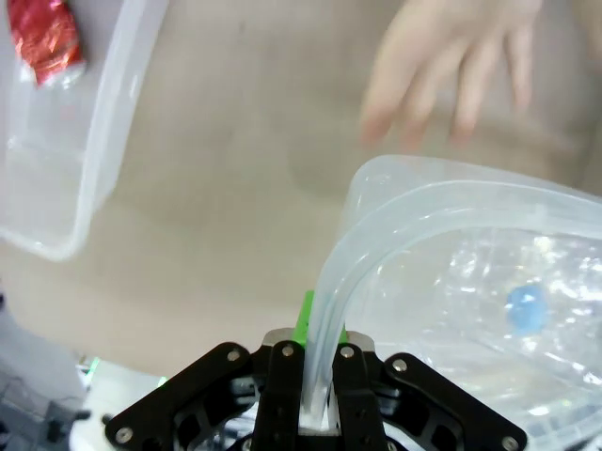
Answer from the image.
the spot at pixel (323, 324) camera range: 11 centimetres
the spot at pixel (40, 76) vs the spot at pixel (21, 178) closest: the spot at pixel (40, 76)
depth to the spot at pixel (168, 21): 24 centimetres
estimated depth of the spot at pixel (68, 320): 38 centimetres
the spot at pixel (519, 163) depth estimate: 30 centimetres
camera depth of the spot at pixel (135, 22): 18 centimetres
